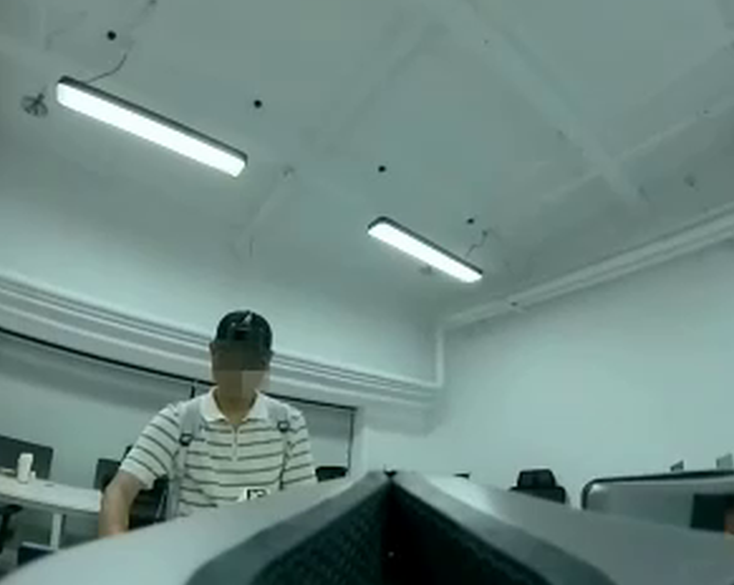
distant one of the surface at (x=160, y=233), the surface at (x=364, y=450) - The surface at (x=364, y=450)
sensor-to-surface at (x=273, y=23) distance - 2.0 m
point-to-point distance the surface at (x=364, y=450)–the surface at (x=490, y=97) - 3.6 m
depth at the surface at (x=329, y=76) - 2.3 m
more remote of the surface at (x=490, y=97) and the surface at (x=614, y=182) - The surface at (x=614, y=182)
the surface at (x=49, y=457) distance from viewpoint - 2.2 m
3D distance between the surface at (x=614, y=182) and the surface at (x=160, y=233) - 3.9 m
